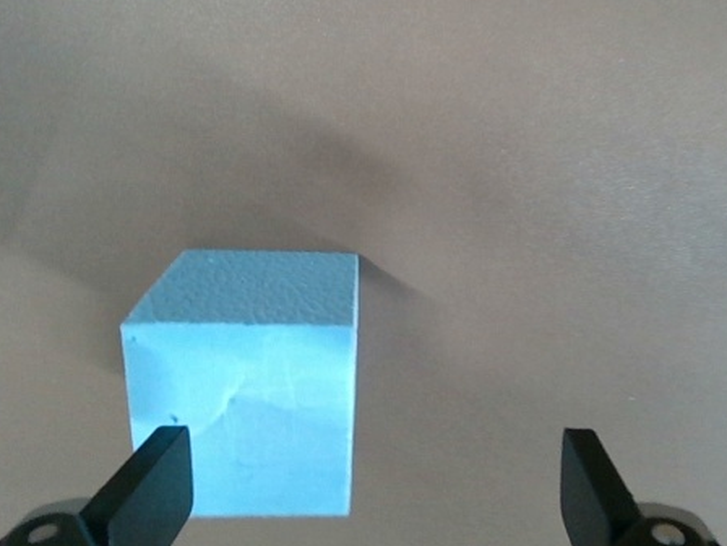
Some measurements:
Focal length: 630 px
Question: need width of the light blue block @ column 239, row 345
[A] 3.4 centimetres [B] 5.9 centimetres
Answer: B

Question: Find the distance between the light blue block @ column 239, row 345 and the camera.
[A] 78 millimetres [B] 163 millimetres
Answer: B

